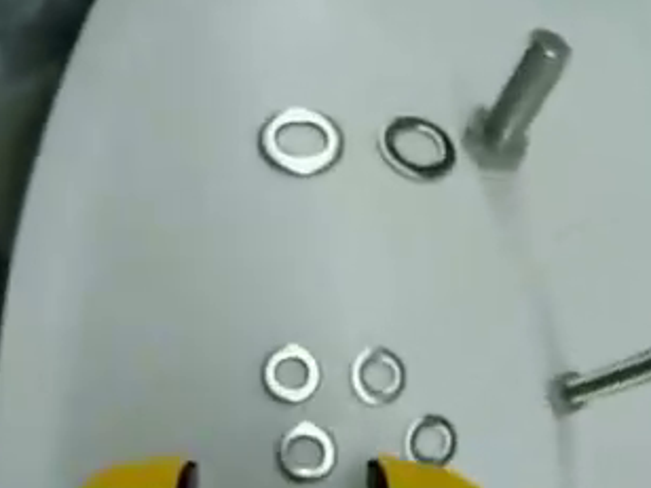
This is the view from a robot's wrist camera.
Measured side to side, is the metal washer at pixel [305, 432] larger than 0.7 centimeters?
1) Yes 2) No
1
How far away from the viewer does the small washer at pixel [292, 119] sit?
1) 19 centimeters 2) 65 centimeters 3) 10 centimeters 4) 35 centimeters
1
From the camera, how far is the metal washer at pixel [305, 432]?
1) 13 centimeters 2) 20 centimeters
1
